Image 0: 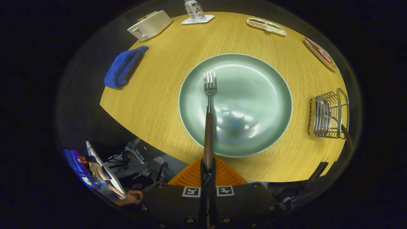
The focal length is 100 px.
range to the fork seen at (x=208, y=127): 153 mm
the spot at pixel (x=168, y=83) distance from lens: 225 mm
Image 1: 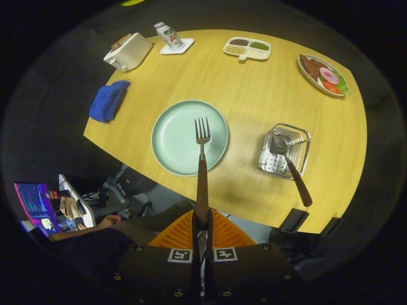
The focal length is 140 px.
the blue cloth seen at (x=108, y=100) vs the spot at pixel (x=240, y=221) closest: the blue cloth seen at (x=108, y=100)
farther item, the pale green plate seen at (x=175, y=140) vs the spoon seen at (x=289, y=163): the pale green plate
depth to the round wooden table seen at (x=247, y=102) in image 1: 328 mm
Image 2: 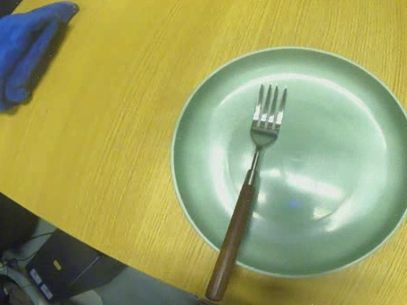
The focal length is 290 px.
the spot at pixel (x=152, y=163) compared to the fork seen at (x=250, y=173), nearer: the fork seen at (x=250, y=173)
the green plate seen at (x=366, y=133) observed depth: 227 mm
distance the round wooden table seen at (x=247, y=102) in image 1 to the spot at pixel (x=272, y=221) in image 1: 357 mm
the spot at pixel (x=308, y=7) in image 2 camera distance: 286 mm
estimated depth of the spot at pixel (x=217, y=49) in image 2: 297 mm
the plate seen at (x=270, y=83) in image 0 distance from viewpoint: 166 mm
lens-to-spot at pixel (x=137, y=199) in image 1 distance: 1291 mm
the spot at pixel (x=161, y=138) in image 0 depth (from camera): 213 mm
